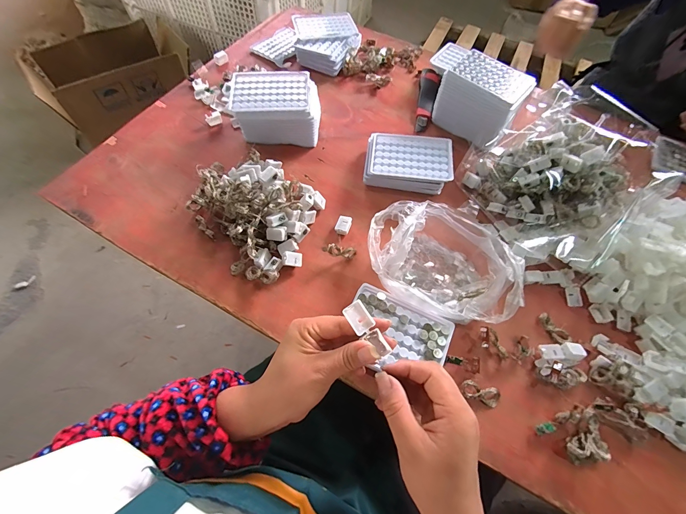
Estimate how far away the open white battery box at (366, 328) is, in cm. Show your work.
Endpoints: (350, 304), (385, 356)
Actual size: about 5.7 cm
Size in the image = sqrt((385 - 350)^2 + (356 - 304)^2) = 63 px
Focal length: about 310 px
Distance = focal length * actual size / size in the image = 310 * 5.7 / 63 = 28.0 cm
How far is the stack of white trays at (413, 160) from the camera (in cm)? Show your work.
Endpoints: (365, 161), (453, 170)
Actual size: about 15.0 cm
Size in the image = sqrt((453 - 365)^2 + (170 - 161)^2) = 88 px
Distance = focal length * actual size / size in the image = 310 * 15.0 / 88 = 52.8 cm
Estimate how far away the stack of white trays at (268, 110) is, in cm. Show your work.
Endpoints: (228, 108), (321, 108)
Actual size: about 16.2 cm
Size in the image = 321 - 228 = 93 px
Distance = focal length * actual size / size in the image = 310 * 16.2 / 93 = 54.0 cm
